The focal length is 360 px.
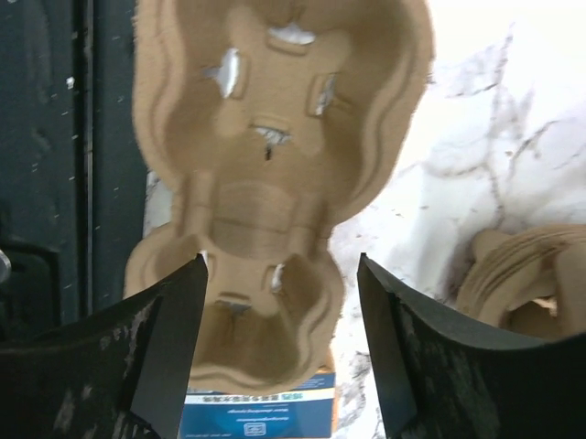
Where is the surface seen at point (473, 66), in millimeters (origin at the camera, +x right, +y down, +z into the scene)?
(86, -75, 171)

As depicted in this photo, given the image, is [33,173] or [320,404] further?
[320,404]

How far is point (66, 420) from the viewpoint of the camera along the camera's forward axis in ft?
0.20

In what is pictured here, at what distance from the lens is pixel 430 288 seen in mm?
228

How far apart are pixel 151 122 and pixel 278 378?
148 millimetres

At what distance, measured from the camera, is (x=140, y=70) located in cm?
12.7

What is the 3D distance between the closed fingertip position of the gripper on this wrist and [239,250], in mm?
25

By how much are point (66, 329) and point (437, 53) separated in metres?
0.18

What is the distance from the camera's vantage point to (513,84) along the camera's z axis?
6.91 inches

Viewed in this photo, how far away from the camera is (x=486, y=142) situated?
18.8cm

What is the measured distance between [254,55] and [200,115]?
0.04 m

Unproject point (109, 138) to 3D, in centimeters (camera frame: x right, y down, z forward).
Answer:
(-9.8, -4.4, 18.8)

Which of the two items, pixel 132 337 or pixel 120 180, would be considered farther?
pixel 120 180

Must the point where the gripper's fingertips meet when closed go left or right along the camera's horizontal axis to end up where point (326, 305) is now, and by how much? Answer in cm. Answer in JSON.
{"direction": "right", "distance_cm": 2.1}

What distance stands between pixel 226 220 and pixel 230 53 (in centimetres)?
7.7

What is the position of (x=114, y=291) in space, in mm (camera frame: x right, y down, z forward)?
(-115, 45, 228)

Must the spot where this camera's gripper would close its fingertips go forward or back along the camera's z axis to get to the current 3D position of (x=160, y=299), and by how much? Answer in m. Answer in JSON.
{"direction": "back", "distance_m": 0.048}

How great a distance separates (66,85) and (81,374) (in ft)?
0.52

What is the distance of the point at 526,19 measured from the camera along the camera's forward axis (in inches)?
6.42

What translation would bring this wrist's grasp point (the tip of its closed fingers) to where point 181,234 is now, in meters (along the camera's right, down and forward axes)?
(-0.045, -0.014, 0.013)

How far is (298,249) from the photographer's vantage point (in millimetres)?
170

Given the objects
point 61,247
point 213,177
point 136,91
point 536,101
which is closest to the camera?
point 136,91

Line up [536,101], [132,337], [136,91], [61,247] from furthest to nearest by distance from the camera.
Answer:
[61,247] > [536,101] > [136,91] > [132,337]

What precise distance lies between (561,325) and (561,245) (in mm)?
33

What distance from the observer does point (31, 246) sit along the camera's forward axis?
0.20 m

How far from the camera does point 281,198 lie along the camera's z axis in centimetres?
15.5
